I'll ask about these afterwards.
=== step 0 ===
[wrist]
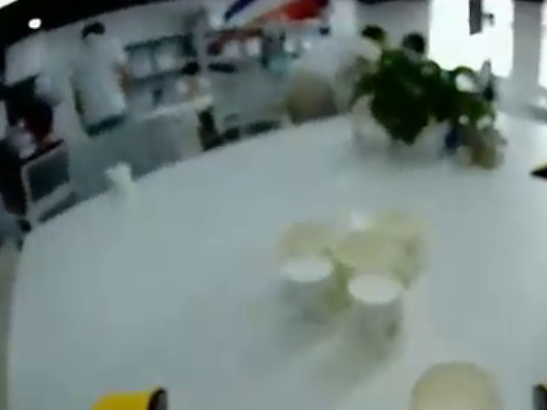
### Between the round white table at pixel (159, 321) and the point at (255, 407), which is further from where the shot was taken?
the round white table at pixel (159, 321)

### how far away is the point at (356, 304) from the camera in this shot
27.7 cm

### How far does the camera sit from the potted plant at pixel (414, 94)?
70.1 cm

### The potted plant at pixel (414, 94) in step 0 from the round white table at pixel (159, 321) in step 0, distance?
71.5 cm

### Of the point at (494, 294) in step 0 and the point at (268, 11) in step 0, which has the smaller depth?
the point at (494, 294) in step 0

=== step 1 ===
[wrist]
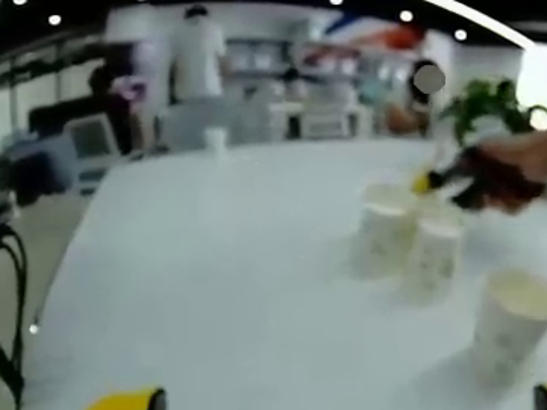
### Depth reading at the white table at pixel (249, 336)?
29.6 cm

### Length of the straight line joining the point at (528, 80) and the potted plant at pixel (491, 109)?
535.4 cm

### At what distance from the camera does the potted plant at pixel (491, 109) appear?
69.8 cm

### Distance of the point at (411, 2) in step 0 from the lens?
475.0 cm

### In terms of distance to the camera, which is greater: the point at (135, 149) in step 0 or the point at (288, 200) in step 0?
the point at (135, 149) in step 0

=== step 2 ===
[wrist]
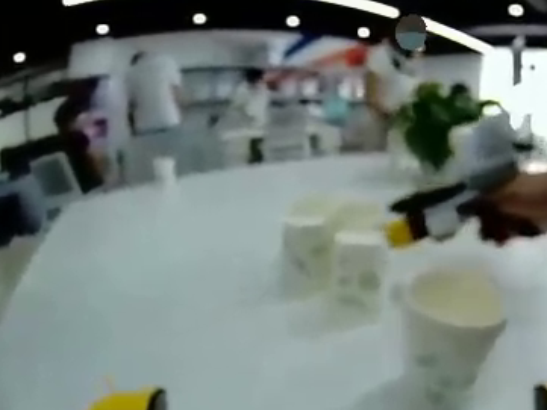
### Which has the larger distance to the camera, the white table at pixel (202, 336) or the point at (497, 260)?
the point at (497, 260)

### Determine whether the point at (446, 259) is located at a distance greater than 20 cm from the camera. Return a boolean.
true

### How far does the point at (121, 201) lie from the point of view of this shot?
89.0 cm

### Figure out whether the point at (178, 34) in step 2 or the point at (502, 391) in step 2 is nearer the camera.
the point at (502, 391) in step 2

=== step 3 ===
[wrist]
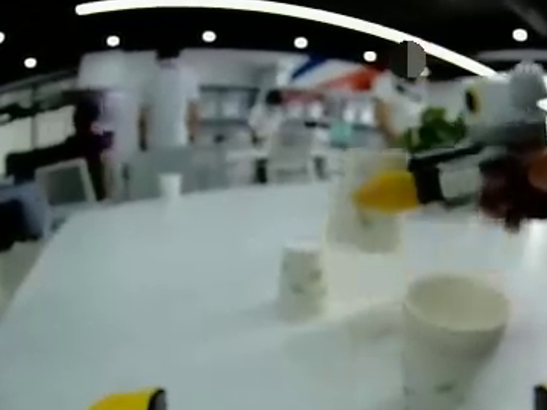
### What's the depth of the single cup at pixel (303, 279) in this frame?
34.3 cm

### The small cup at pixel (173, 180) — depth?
99.3 cm

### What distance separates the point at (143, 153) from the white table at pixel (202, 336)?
116.4 cm

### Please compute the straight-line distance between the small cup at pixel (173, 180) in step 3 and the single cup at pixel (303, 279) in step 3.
75.6 cm

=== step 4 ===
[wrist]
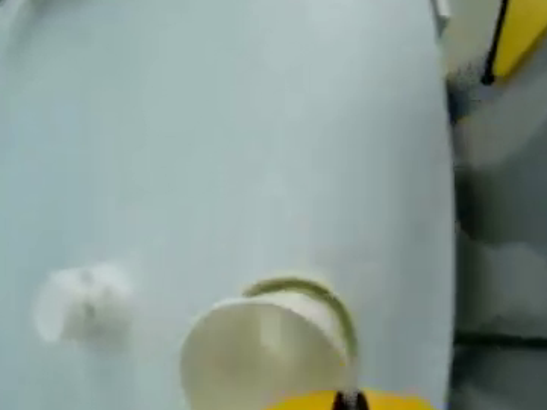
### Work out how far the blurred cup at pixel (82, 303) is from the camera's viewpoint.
21.9 cm

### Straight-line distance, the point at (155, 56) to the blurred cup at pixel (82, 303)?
27.1 cm

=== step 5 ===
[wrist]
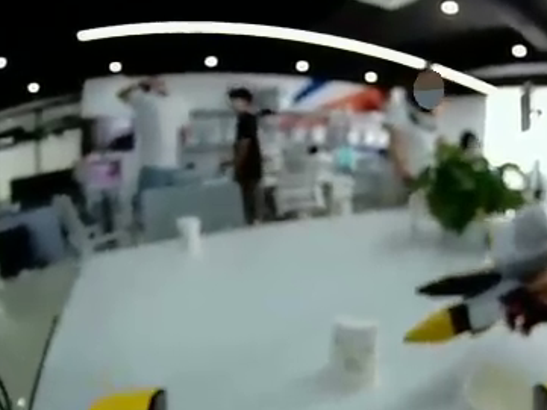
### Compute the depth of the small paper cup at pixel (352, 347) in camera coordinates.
33.3 cm

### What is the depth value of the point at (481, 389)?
18.1 cm

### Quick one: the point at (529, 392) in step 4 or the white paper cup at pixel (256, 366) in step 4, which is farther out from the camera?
the point at (529, 392) in step 4

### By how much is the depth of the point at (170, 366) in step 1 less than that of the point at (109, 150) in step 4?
5.6 cm

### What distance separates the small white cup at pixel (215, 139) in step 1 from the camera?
99.9 cm

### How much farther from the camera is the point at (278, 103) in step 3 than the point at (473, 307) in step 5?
409.9 cm

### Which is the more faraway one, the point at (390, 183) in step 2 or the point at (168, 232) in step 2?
the point at (390, 183) in step 2

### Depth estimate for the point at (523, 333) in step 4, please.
18.3 cm

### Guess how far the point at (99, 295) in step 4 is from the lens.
24.1 cm

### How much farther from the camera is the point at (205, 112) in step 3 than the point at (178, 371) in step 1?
467.2 cm

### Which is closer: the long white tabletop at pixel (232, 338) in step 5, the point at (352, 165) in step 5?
the long white tabletop at pixel (232, 338) in step 5

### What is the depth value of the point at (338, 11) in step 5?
351.4 cm

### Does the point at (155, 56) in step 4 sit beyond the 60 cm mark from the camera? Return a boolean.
false

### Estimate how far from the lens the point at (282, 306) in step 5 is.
57.2 cm

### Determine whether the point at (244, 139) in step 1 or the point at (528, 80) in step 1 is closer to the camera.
the point at (244, 139) in step 1

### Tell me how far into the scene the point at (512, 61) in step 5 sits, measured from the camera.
373.0 cm

